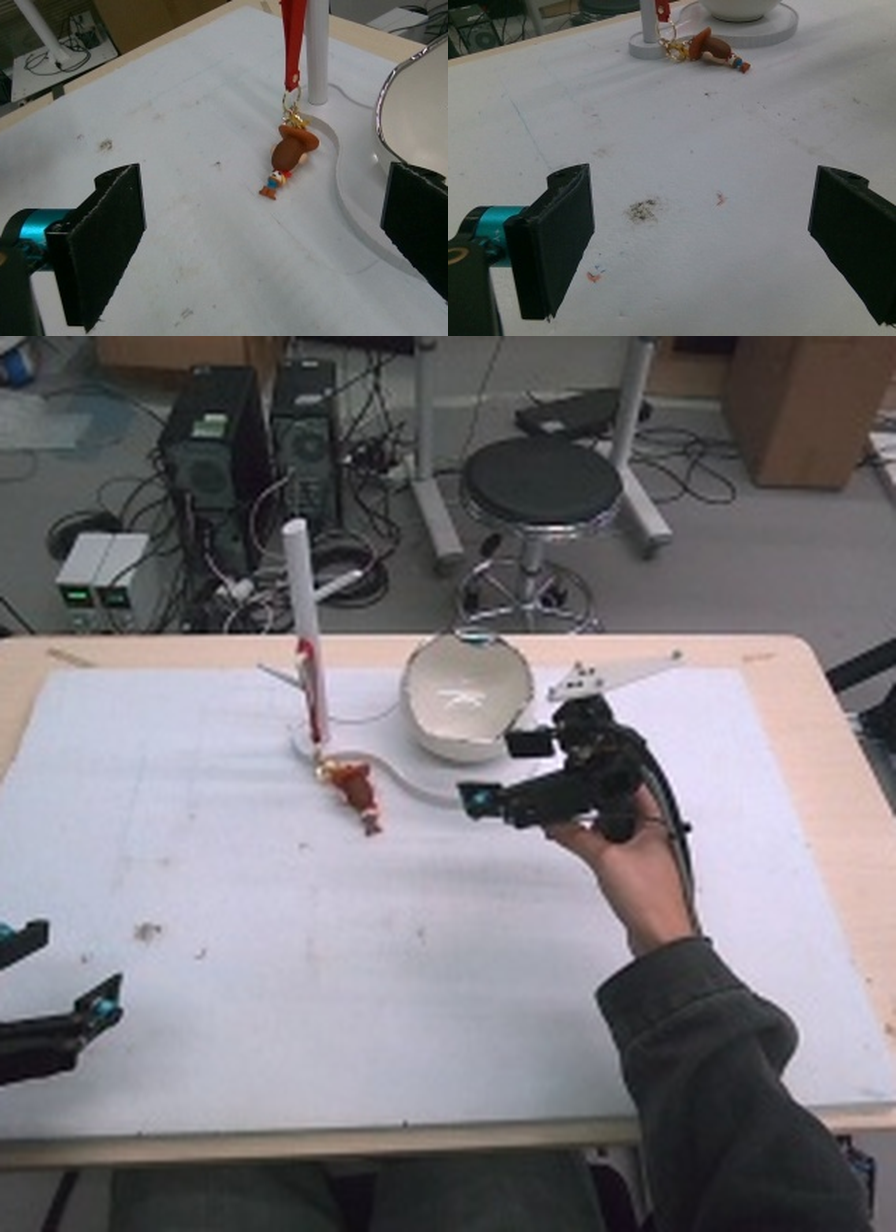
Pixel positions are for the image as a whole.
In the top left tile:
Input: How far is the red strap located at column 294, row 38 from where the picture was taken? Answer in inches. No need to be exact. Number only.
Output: 10
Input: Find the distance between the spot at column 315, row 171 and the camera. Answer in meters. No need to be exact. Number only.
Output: 0.28
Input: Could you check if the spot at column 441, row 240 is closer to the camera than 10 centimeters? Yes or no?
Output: yes
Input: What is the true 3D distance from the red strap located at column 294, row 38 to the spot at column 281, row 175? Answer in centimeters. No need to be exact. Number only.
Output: 12
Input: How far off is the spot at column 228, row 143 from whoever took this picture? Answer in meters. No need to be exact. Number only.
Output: 0.33
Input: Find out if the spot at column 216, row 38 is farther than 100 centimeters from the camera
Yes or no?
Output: no
